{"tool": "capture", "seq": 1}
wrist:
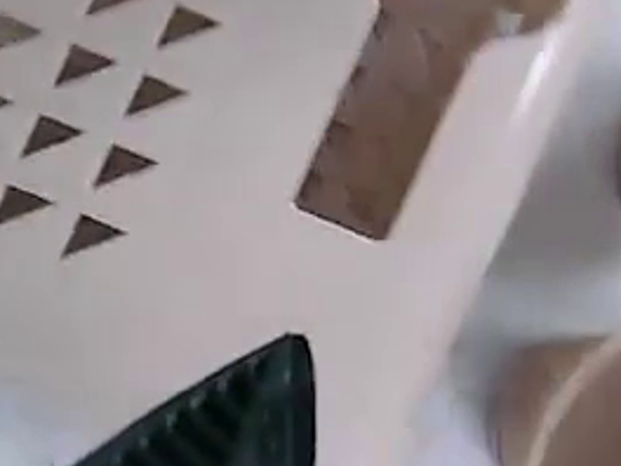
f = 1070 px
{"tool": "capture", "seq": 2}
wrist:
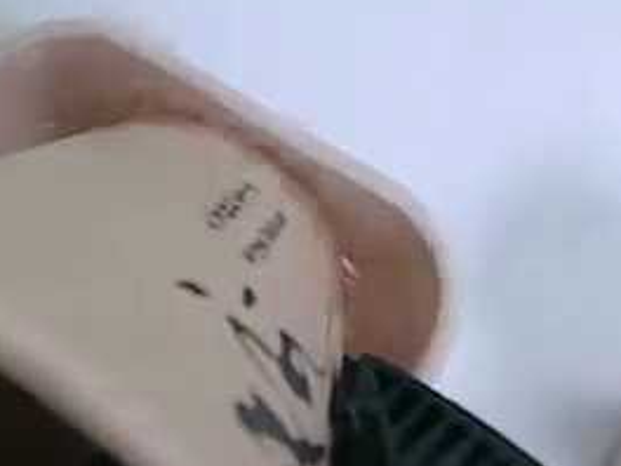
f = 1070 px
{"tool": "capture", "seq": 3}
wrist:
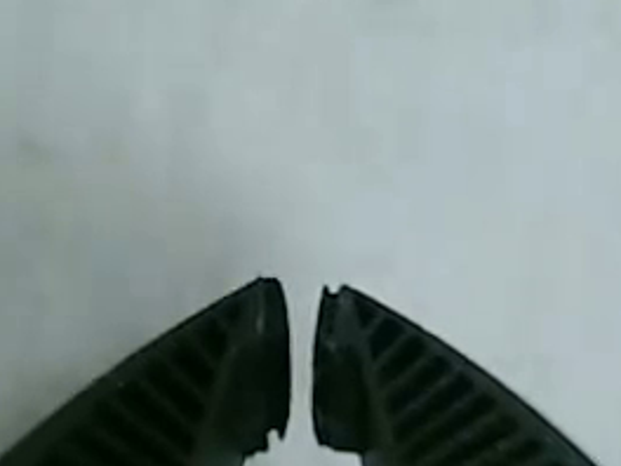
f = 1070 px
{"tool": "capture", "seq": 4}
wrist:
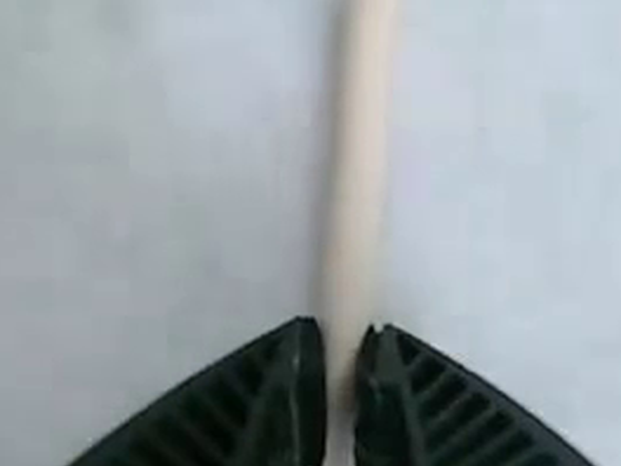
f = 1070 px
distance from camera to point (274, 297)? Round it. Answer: 15 cm
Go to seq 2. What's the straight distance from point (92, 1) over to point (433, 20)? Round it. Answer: 11 cm
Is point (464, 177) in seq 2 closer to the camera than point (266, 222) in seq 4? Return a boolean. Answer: False
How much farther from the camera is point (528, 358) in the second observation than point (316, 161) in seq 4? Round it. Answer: 15 cm
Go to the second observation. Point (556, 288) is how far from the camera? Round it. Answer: 31 cm
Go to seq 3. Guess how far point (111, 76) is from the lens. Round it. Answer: 15 cm
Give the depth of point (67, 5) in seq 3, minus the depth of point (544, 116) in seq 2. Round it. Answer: -17 cm
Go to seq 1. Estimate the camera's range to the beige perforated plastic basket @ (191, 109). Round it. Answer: 22 cm
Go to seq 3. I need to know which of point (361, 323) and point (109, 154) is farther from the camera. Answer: Point (109, 154)
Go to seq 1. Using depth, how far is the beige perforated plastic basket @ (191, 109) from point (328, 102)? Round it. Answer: 3 cm
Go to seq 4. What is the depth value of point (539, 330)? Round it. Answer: 15 cm
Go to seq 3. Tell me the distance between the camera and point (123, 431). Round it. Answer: 11 cm
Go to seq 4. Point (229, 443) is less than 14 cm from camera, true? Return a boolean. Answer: True
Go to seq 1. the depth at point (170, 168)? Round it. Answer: 22 cm
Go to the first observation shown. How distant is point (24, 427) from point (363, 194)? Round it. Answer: 12 cm
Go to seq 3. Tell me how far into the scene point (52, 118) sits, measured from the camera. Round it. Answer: 15 cm
